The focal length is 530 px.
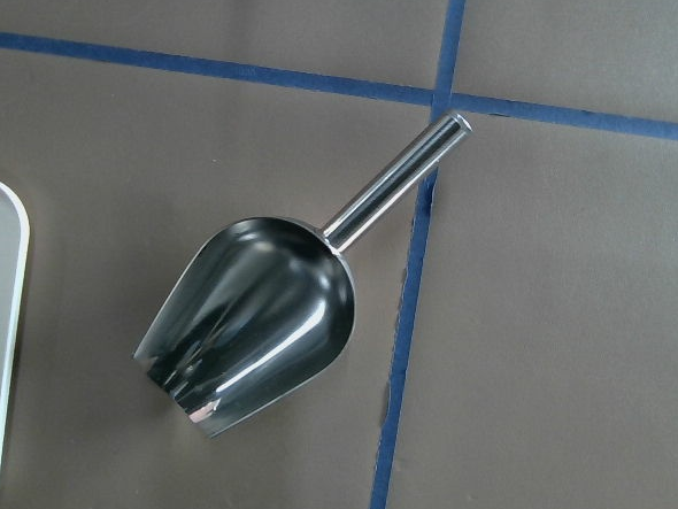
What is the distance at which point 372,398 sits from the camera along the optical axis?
33.9 cm

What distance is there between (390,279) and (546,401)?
0.124 m

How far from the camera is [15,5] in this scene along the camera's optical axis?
13.03 inches

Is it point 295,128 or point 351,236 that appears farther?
point 295,128

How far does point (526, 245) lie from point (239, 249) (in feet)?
0.576

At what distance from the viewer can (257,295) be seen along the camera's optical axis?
1.000 feet

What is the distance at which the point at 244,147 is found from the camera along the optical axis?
1.090 feet

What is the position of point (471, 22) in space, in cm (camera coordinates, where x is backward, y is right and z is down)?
(-32.5, 8.1, -14.2)

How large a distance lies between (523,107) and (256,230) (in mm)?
179

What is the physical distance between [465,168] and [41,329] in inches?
11.40

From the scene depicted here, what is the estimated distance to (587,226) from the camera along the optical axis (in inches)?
12.97

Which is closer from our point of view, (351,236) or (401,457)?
(351,236)

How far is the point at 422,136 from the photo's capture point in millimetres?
278

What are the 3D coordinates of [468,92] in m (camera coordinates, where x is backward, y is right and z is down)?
(-0.327, 0.079, -0.100)

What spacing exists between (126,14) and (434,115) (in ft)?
0.665

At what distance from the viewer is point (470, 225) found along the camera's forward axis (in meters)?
0.331

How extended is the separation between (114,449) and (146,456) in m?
0.022

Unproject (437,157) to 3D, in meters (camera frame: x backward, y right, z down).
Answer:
(-0.278, 0.051, -0.050)

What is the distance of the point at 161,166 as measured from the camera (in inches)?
13.16

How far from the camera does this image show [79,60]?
0.332 meters
